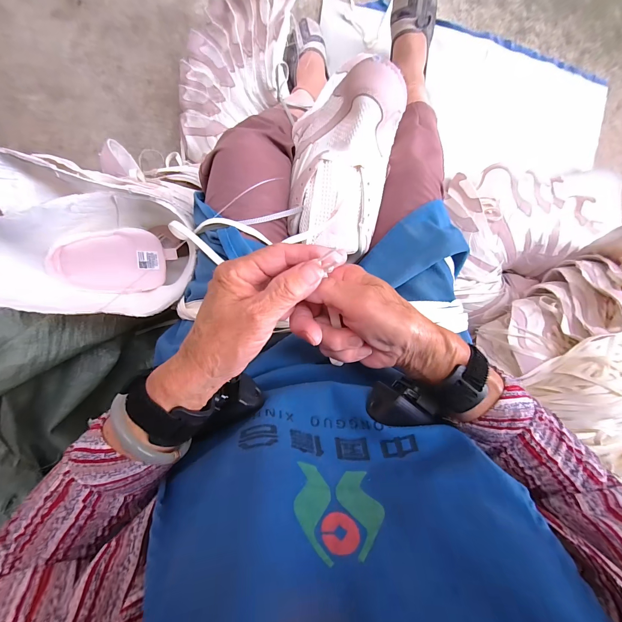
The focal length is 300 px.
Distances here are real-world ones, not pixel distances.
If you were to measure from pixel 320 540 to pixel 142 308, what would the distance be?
333mm

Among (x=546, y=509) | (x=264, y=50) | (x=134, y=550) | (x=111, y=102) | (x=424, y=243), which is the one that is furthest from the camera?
(x=111, y=102)

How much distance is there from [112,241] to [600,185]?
1.100 m

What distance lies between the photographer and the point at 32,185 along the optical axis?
31.8 centimetres

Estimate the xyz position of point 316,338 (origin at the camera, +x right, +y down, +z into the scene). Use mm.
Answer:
(4, 20, 219)

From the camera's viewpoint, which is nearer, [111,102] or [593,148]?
[111,102]

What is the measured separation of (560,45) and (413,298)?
0.935 m

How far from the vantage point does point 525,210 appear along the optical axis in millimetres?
625

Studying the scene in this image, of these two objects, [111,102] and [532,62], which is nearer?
[111,102]

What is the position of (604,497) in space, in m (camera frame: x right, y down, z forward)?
(0.214, 0.136, 0.216)

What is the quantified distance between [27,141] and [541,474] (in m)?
0.963

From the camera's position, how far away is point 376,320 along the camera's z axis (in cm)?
20.2

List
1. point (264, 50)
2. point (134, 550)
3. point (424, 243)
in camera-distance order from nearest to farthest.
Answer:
point (134, 550)
point (424, 243)
point (264, 50)

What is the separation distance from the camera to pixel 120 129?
2.036ft

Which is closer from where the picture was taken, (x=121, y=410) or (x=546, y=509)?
(x=121, y=410)

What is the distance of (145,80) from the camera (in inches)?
24.33

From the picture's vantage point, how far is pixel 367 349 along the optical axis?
0.233 m

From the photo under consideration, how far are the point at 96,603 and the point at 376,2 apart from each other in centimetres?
105.0

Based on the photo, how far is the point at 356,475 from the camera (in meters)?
0.230

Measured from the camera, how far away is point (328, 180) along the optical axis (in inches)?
12.90

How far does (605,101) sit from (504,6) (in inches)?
14.52

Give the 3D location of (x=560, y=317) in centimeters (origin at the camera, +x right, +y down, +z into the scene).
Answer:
(45.4, 1.3, 53.7)

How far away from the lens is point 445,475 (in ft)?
0.701
